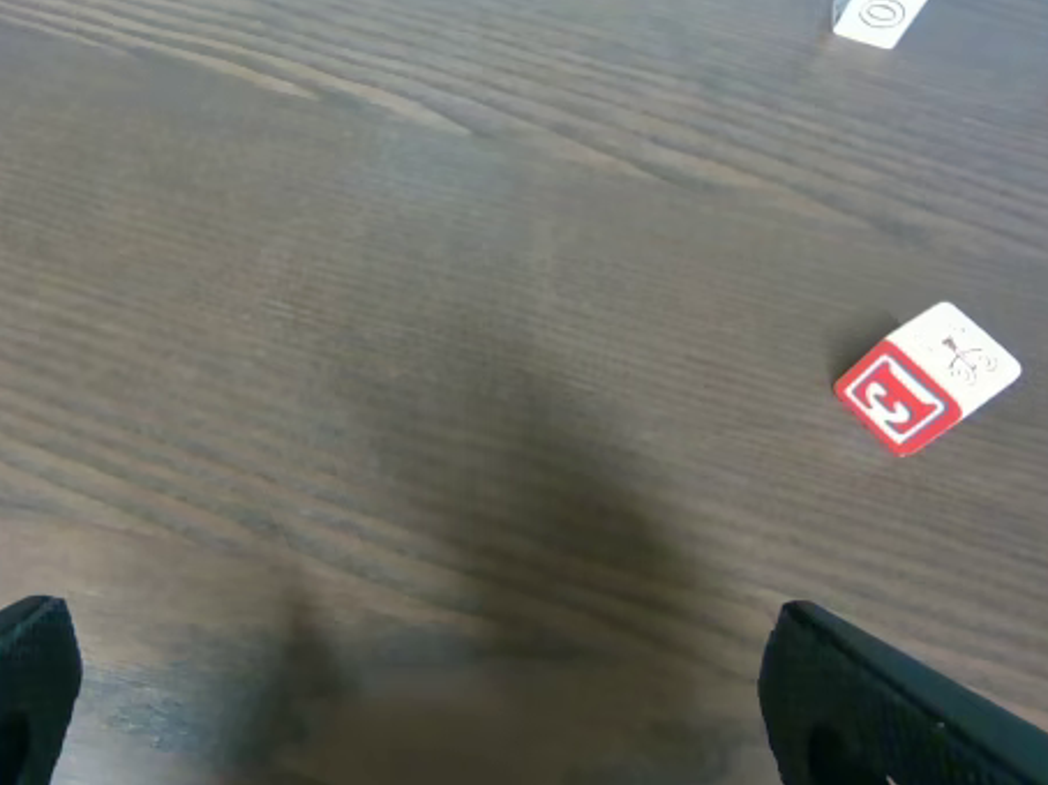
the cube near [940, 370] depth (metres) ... 0.211
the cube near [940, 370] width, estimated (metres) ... 0.029
